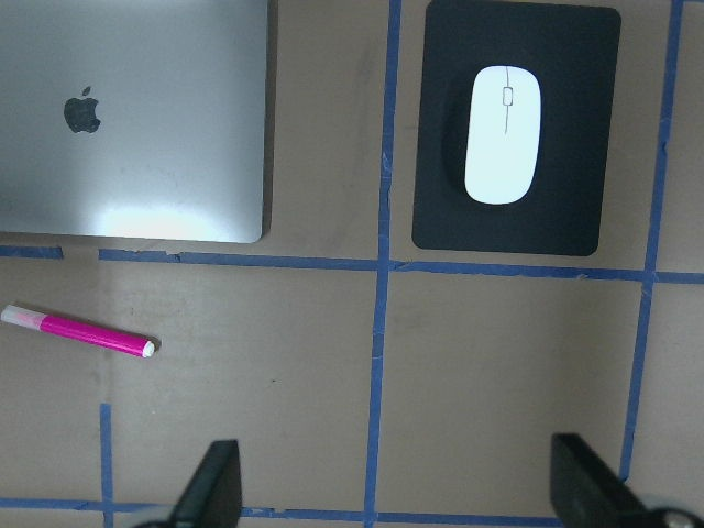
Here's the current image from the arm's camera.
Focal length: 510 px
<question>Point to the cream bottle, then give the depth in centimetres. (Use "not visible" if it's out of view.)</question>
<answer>not visible</answer>
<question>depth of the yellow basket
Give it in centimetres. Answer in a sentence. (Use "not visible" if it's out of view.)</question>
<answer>not visible</answer>
<question>Guess how far the mouse is from the lens. Give it in centimetres. Answer in a sentence. (Use "not visible" if it's out of view.)</question>
<answer>It's 41.6cm away.</answer>
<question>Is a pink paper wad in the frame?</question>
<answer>No.</answer>
<question>distance camera the surface at x=344, y=349
Give it in centimetres. Tell me briefly.</question>
<answer>Around 46.3cm.</answer>
